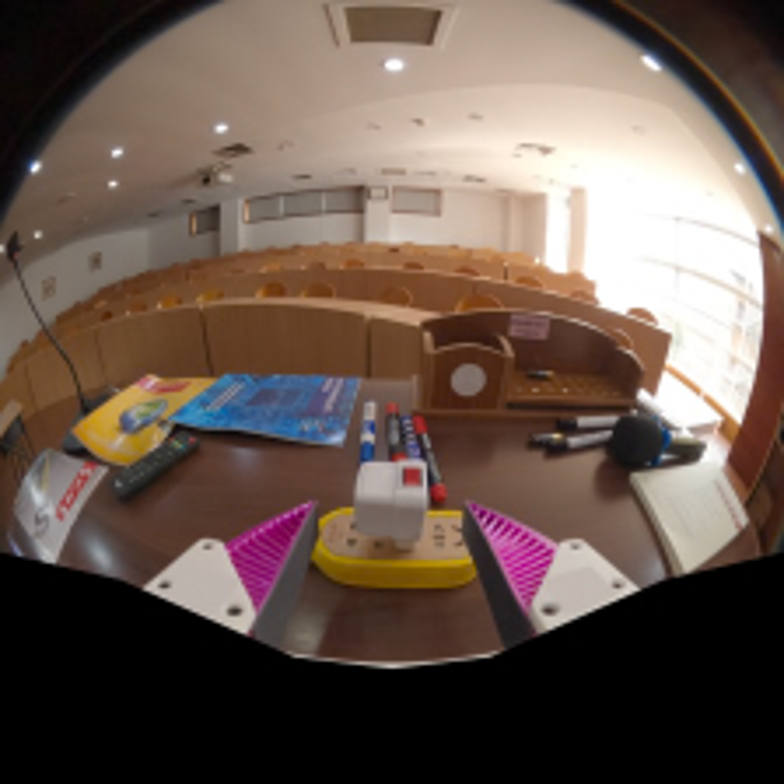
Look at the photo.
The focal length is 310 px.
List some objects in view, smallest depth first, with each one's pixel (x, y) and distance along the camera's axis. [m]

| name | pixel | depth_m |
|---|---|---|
| yellow power strip | [439, 558] | 0.200 |
| marker pen | [435, 481] | 0.309 |
| marker pen | [393, 432] | 0.383 |
| wooden desk organizer | [484, 362] | 0.410 |
| blue booklet | [306, 411] | 0.436 |
| wooden chair | [474, 302] | 2.391 |
| wooden chair | [393, 295] | 2.391 |
| wooden chair | [271, 288] | 2.865 |

